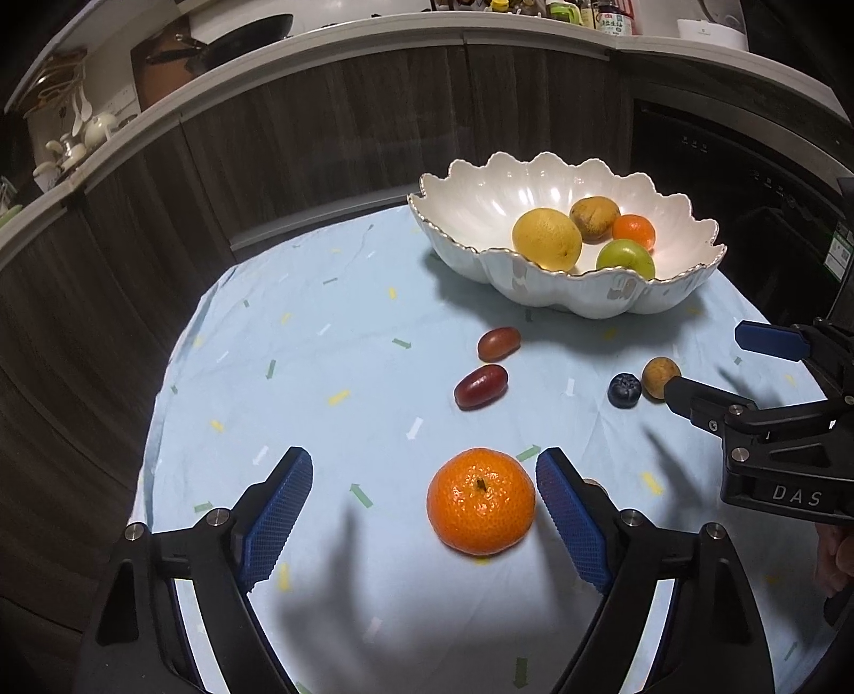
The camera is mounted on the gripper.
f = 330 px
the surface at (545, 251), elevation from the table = 4.2 cm
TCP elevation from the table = 3.8 cm
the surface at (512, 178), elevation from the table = 4.7 cm
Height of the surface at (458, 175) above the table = 5.9 cm
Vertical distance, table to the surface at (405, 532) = 0.0 cm
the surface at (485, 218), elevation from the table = 1.6 cm
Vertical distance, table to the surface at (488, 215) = 1.7 cm
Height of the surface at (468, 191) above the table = 4.2 cm
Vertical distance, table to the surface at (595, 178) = 5.8 cm
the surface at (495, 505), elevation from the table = 3.3 cm
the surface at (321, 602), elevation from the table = 0.0 cm
